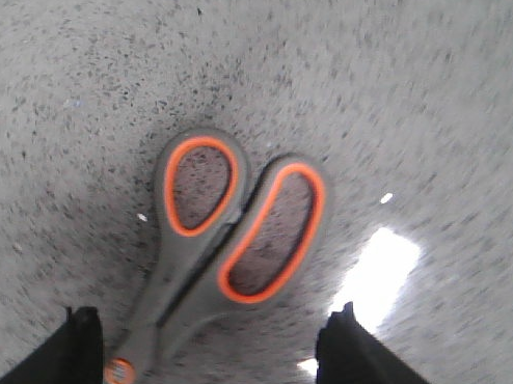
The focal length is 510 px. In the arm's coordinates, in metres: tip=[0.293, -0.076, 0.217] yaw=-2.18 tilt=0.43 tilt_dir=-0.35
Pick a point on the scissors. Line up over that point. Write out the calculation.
Scissors: pixel (188, 293)
Where the gripper would land: (233, 293)
Gap right in the picture ≈ -0.019 m
Gap up in the picture ≈ -0.001 m
Picture right, in the arm's axes = (cos(yaw), sin(yaw)) = (cos(-2.18), sin(-2.18)) = (-0.572, -0.820)
Picture up, in the arm's axes = (-sin(yaw), cos(yaw)) = (0.820, -0.572)
Move = gap right × picture right + gap up × picture up = -0.019 × (-0.572, -0.820) + (-0.001) × (0.820, -0.572) = (0.010, 0.016) m
Goal = tip + move = (0.293, -0.076) + (0.010, 0.016) = (0.303, -0.060) m
Length of the move = √(0.010² + 0.016²) = 0.019 m
Lined up before the move (within 0.02 m)? 0.019 < 0.02, so yes
